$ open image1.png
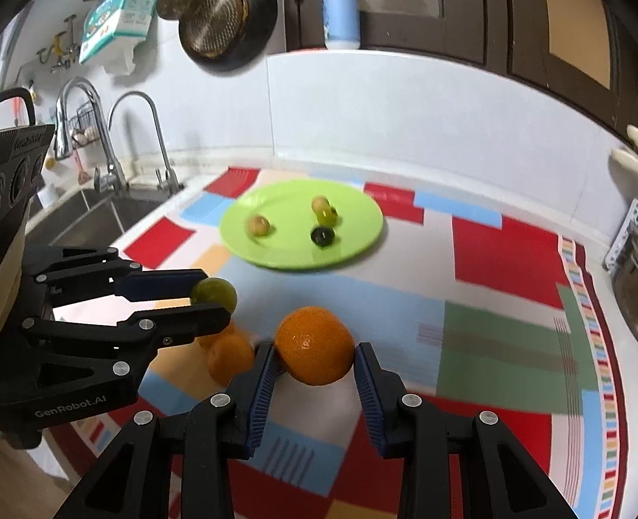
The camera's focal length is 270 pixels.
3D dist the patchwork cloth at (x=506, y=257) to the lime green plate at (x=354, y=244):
22.3 centimeters
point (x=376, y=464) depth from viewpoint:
14.1 centimeters
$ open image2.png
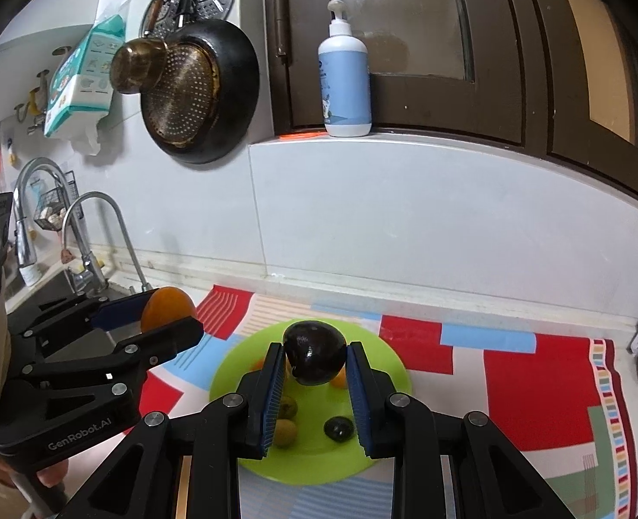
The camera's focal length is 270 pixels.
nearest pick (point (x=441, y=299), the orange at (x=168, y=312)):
the orange at (x=168, y=312)
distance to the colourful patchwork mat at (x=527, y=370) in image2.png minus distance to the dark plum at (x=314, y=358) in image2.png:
14.3 centimeters
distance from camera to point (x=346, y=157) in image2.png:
29.4 centimeters
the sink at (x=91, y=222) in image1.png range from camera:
54.5 centimeters
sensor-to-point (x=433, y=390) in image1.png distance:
18.2 centimeters
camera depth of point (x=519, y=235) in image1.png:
33.9 centimeters
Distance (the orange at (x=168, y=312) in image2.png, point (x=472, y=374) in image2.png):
32.9 centimeters
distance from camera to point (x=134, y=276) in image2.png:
53.6 centimeters
